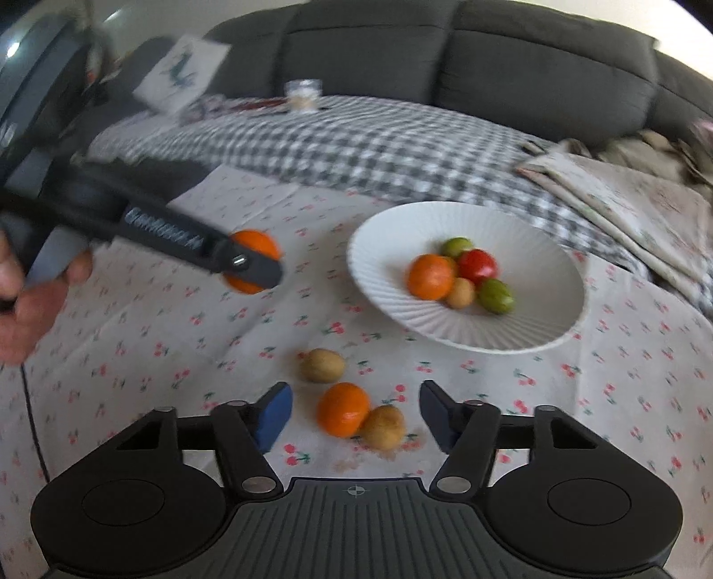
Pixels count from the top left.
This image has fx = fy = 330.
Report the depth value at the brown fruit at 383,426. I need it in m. 0.183
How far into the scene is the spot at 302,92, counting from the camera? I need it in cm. 59.6
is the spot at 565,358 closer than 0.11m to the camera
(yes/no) No.
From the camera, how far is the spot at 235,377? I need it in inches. 9.0
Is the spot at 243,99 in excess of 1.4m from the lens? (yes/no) No.
